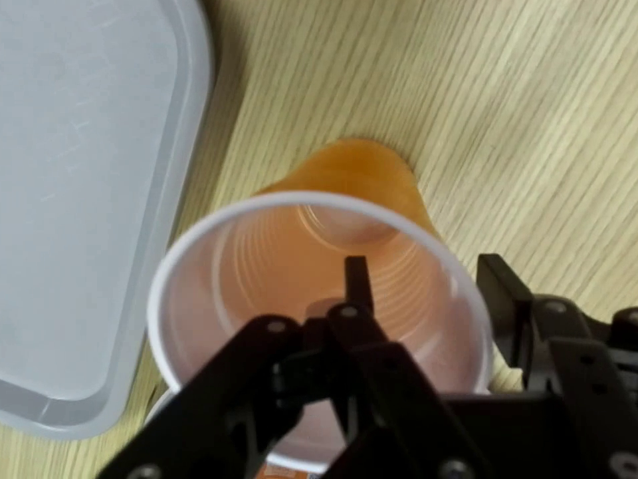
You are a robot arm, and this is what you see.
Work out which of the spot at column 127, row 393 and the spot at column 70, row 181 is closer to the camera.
The spot at column 70, row 181
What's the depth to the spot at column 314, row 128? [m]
0.224 m
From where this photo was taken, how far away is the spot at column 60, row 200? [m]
0.258 m
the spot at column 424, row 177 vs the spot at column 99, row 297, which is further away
The spot at column 99, row 297
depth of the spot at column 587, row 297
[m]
0.242 m
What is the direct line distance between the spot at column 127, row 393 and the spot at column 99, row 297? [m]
0.061 m
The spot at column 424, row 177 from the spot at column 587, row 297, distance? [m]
0.105 m
